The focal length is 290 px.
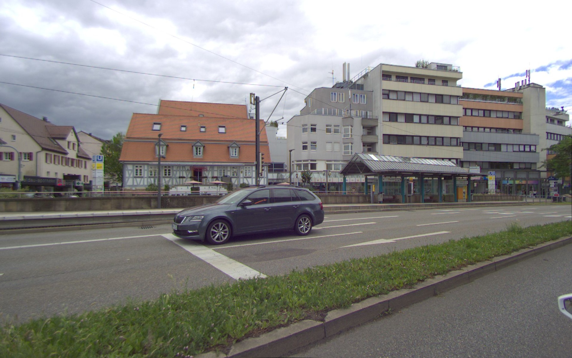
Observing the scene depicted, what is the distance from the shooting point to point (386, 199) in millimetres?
29717

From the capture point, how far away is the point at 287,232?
921 cm

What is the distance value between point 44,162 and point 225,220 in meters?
51.9

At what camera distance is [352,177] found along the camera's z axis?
164 feet

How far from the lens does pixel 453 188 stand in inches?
1415

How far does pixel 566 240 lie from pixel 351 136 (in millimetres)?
44703

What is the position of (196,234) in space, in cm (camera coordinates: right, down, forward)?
(-222, 125, 710)

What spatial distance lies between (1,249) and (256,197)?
6.40 m

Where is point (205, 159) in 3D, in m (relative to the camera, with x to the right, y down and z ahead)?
(-10.63, -2.63, 37.59)

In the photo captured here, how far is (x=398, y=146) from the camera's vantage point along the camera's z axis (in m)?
52.4

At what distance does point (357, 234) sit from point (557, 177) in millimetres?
78288

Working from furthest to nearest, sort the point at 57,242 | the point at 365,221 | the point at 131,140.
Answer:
1. the point at 131,140
2. the point at 365,221
3. the point at 57,242

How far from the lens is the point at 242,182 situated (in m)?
36.1

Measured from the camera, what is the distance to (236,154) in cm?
3905

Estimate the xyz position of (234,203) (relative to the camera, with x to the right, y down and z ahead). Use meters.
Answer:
(-1.41, 0.57, 7.72)

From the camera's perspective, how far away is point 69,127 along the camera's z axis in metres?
52.4

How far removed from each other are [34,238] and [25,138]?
4733 centimetres

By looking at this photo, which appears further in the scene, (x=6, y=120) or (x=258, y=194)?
(x=6, y=120)

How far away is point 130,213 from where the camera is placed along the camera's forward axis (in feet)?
47.1

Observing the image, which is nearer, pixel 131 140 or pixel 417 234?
pixel 417 234

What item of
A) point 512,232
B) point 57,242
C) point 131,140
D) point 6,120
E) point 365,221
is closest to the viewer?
point 512,232

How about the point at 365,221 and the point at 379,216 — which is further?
the point at 379,216

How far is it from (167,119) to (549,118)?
9112 centimetres
